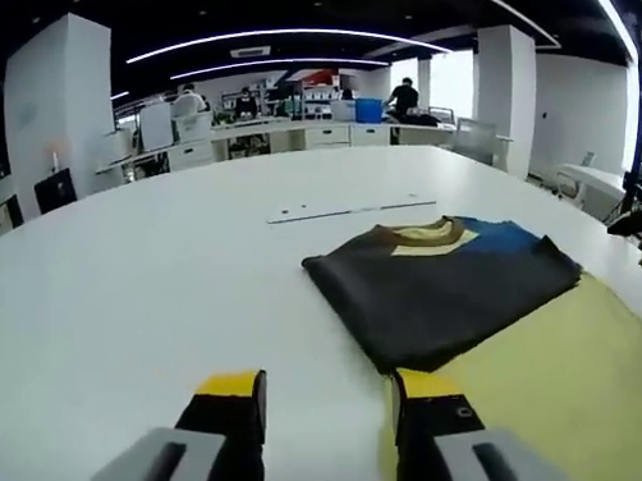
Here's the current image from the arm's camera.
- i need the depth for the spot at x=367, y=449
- 11.7 centimeters.
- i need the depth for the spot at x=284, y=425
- 13.5 centimeters.
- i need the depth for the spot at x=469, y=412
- 6.6 centimeters.
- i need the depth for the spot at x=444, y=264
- 26.3 centimeters.
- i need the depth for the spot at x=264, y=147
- 462.9 centimeters.
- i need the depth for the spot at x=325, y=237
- 34.6 centimeters.
